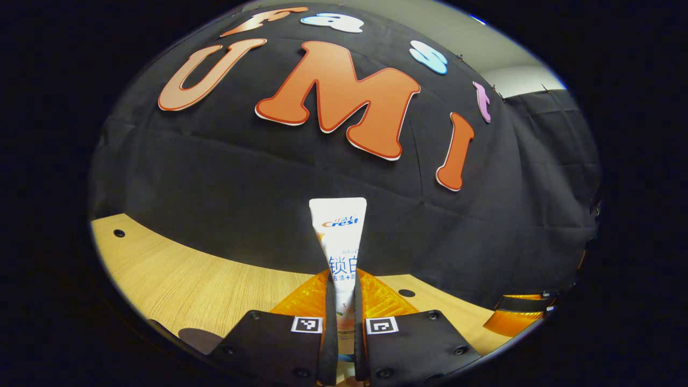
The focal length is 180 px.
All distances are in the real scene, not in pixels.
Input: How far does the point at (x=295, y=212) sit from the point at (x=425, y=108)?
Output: ~53.5 centimetres
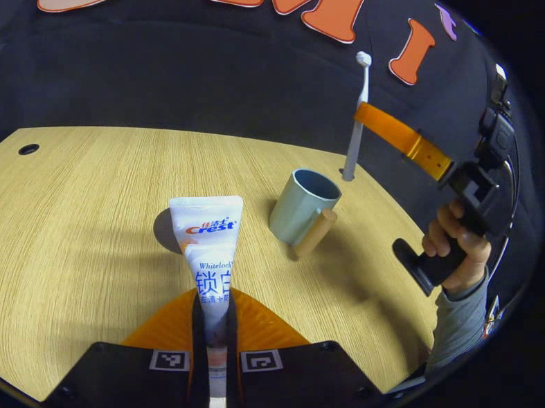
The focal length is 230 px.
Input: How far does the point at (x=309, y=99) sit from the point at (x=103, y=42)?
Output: ~53.6 centimetres
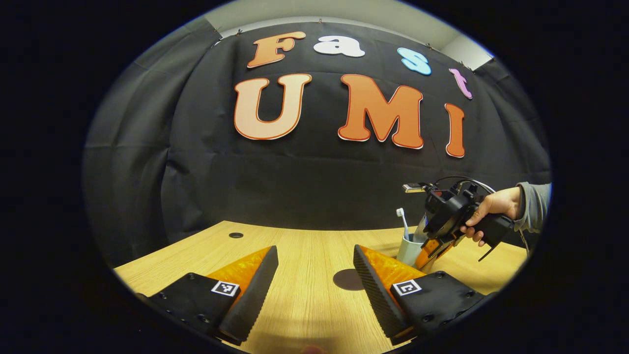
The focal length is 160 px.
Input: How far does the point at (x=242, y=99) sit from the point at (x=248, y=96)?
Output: ~3.1 centimetres
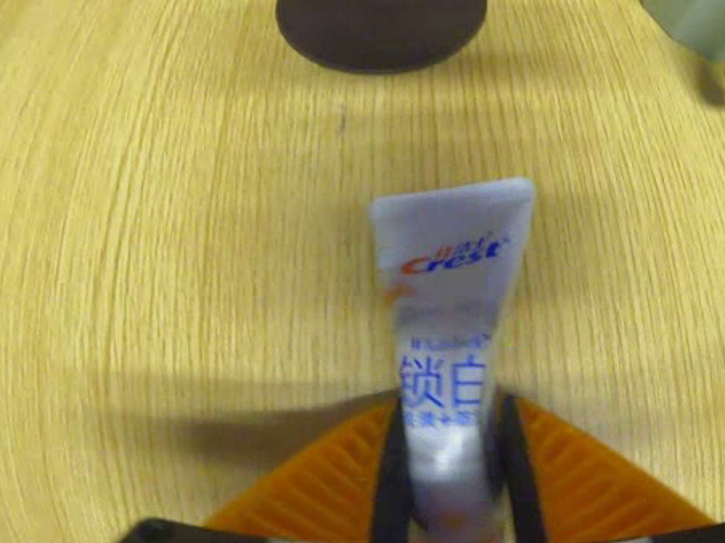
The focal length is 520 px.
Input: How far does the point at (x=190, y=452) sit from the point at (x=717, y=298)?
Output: ~18.6 centimetres
